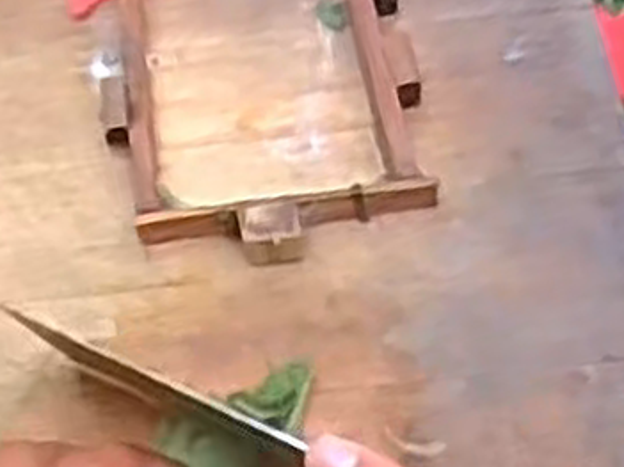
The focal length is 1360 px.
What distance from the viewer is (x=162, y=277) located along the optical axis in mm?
495

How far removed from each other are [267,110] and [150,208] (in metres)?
0.066

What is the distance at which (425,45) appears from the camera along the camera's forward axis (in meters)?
0.541

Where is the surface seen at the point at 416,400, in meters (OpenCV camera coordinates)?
(0.036, 0.057, 0.467)

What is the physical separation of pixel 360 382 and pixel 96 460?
0.115m

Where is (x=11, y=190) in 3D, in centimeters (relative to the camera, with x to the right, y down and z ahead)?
(-11.5, -1.6, 51.3)

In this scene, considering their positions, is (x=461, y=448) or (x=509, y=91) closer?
(x=461, y=448)

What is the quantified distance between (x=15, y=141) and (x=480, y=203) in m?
0.180

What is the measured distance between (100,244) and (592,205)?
0.183m

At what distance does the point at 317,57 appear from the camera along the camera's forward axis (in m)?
0.541

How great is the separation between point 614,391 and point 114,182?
0.645ft

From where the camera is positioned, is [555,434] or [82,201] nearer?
[555,434]

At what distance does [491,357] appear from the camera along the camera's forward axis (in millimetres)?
475

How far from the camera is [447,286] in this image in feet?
1.614

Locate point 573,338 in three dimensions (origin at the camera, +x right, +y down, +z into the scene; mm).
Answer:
(91, 37, 482)

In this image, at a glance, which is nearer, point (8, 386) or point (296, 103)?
point (8, 386)

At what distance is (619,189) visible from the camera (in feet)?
1.671

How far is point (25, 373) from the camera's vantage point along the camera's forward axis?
18.73 inches

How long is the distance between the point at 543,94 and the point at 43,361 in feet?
0.707

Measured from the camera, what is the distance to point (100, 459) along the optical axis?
38.9cm

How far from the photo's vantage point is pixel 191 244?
0.501 meters
